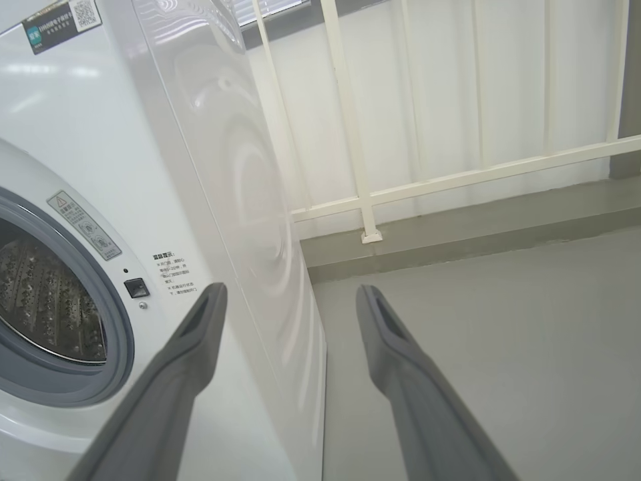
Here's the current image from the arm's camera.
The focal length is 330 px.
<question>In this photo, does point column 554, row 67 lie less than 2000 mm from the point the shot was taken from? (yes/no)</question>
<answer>yes</answer>
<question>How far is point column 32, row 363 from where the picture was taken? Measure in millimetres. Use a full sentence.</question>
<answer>Point column 32, row 363 lies at roughly 457 mm from the camera.</answer>
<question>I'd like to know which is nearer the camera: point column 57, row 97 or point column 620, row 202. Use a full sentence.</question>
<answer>Between point column 620, row 202 and point column 57, row 97, the nearer to the camera turns out to be point column 57, row 97.</answer>
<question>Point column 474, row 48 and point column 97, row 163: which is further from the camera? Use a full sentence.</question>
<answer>Of point column 474, row 48 and point column 97, row 163, the more distant from the viewpoint is point column 474, row 48.</answer>
